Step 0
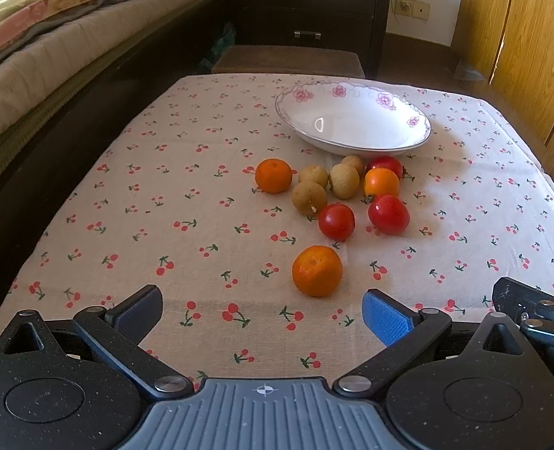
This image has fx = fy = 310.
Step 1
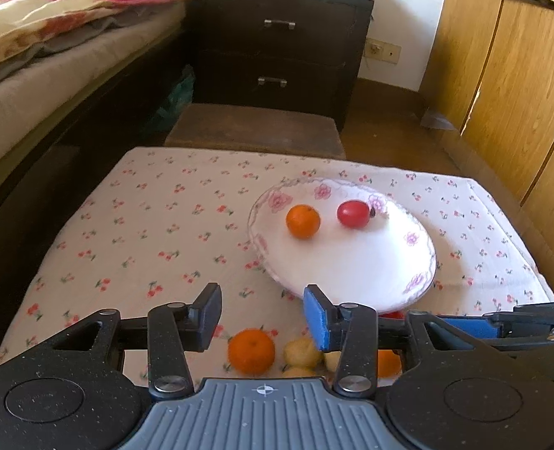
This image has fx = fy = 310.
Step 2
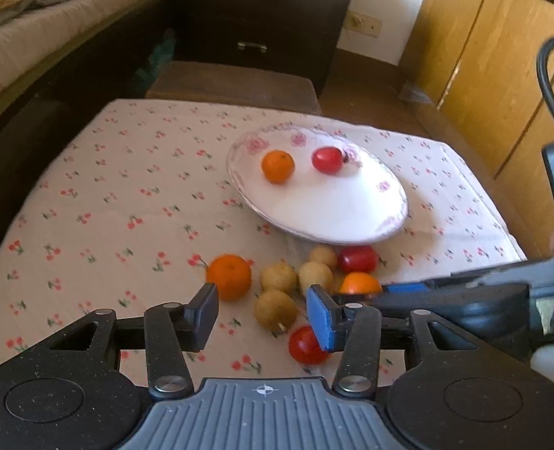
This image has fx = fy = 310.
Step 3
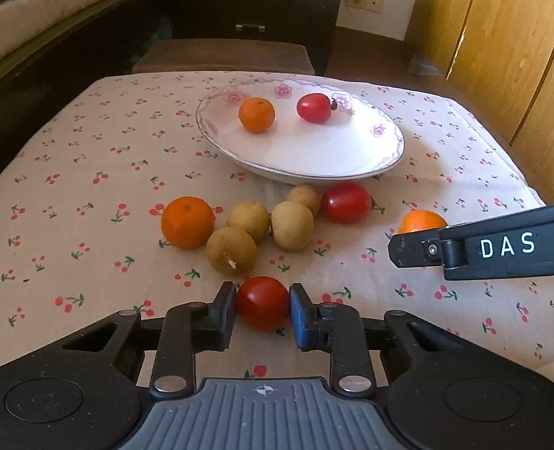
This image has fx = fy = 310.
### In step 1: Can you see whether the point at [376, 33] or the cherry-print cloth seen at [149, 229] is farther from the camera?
The point at [376, 33] is more distant.

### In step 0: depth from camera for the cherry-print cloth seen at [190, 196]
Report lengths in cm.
I'd estimate 27.5 centimetres.

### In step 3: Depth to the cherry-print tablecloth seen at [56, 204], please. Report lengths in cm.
Somewhere near 19.6 centimetres.

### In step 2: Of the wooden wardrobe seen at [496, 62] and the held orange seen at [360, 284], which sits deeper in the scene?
The wooden wardrobe is the more distant one.

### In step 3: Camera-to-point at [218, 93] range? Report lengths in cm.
Around 28.2 centimetres.

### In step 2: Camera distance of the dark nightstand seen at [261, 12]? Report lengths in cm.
The camera is 81.1 centimetres from the dark nightstand seen at [261, 12].

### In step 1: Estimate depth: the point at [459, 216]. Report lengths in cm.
The point at [459, 216] sits about 39.1 centimetres away.

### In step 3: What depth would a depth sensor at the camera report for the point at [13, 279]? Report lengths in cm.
The camera is 14.8 centimetres from the point at [13, 279].

